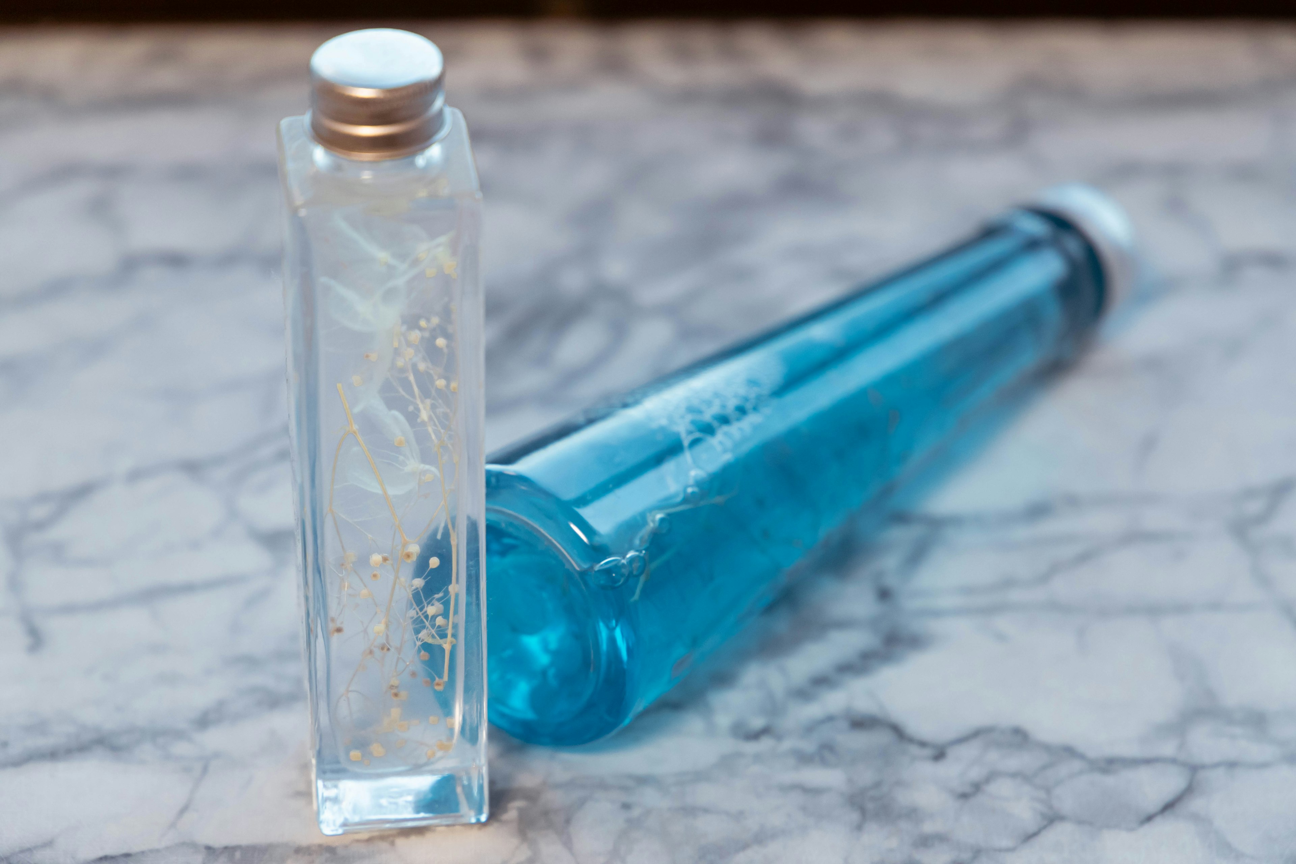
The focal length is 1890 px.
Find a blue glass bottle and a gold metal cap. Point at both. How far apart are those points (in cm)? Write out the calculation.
Blue glass bottle: at (761, 465), depth ~ 47.1 cm
Gold metal cap: at (377, 93), depth ~ 35.9 cm
Offset across the image ~ 10.8 cm
Depth offset = 47.1 - 35.9 = 11.2 cm
Distance = sqrt(offset across the image**2 + depth offset**2) = sqrt(10.8**2 + 11.2**2) = 15.6 cm
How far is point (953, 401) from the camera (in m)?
0.542
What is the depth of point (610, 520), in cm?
43.4
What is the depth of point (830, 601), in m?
0.509
